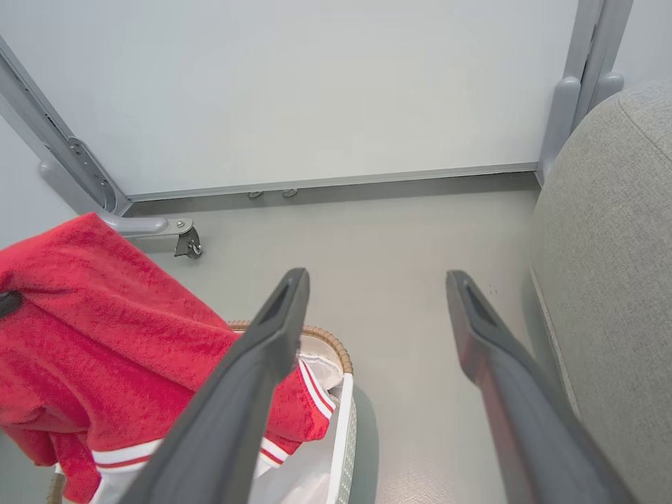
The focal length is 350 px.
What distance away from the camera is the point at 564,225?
1.064 feet

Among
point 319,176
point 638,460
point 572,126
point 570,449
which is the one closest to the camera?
point 570,449

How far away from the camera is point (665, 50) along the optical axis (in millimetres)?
466

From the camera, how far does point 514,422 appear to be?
62 millimetres

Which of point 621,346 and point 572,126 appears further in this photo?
point 572,126

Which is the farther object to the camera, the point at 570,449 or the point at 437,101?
the point at 437,101

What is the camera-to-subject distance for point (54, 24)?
1.923 feet

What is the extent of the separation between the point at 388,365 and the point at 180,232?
50.0cm

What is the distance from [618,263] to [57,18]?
2.806ft

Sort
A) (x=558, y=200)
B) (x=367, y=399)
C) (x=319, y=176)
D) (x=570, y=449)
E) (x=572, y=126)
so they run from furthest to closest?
(x=319, y=176) → (x=572, y=126) → (x=367, y=399) → (x=558, y=200) → (x=570, y=449)

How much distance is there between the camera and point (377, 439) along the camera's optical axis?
1.453 feet

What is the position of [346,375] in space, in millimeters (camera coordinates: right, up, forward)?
(12, -126, 350)

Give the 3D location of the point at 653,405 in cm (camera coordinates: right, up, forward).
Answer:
(20.4, -9.9, 19.9)

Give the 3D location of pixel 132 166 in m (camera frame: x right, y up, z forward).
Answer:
(-0.449, 0.190, 0.790)

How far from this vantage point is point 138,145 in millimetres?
748

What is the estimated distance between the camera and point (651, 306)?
0.682 feet

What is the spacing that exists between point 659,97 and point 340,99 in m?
0.457

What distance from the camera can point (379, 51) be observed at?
0.542m

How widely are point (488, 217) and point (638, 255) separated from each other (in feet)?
1.486

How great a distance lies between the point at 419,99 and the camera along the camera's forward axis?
0.585 meters

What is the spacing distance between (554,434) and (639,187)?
0.907ft

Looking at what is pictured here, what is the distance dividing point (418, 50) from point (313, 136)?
0.242 metres
